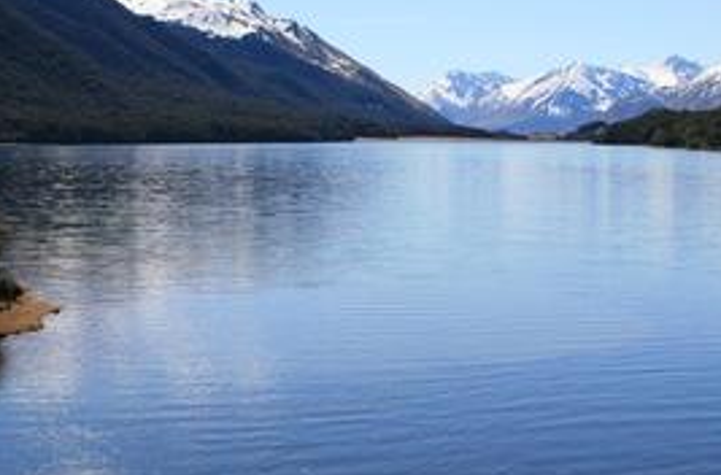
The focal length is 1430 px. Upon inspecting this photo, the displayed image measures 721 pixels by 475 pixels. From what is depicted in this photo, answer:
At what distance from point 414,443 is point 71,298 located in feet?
102

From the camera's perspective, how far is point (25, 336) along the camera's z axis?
50748mm

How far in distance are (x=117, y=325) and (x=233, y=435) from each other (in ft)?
64.7

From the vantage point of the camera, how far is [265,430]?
114 ft

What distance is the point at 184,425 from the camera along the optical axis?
35.7 m

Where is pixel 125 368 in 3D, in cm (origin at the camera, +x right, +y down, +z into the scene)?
(-699, 394, 4395)

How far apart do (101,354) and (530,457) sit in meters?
19.3

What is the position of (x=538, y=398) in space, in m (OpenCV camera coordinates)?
(4.77, 4.31, 38.00)

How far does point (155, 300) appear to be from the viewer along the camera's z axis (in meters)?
59.8

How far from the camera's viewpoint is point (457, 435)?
110ft

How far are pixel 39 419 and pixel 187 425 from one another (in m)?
3.98

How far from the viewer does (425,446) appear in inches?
1287

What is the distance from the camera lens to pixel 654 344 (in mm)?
47109

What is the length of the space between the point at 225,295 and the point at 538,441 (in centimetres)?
3037

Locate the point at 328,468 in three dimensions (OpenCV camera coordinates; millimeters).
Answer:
(-673, 4936, 30775)

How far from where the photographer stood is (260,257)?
7786 centimetres

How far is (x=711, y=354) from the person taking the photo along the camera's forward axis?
4469 cm

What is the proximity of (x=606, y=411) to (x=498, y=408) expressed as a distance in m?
2.78
